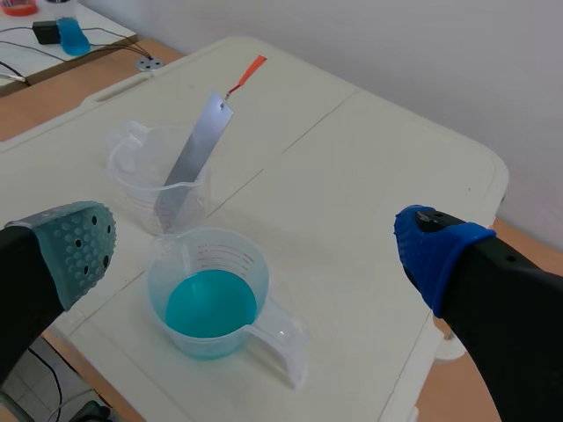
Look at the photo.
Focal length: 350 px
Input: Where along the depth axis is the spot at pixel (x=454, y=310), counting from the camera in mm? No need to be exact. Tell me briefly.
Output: 89 millimetres or so.
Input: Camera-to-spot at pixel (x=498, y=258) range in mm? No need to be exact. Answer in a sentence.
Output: The camera is 76 millimetres from the spot at pixel (x=498, y=258).
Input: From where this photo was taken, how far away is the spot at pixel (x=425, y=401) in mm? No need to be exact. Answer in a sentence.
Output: I'd estimate 435 millimetres.
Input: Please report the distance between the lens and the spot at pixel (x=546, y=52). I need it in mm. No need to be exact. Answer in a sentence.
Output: It's roughly 518 millimetres from the lens.
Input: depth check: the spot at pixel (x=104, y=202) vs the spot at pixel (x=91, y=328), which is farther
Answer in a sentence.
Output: It's the spot at pixel (x=104, y=202).
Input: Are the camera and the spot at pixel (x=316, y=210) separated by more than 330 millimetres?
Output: Yes
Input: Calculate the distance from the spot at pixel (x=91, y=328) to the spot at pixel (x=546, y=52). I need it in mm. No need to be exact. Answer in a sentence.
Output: It comes to 702 millimetres.
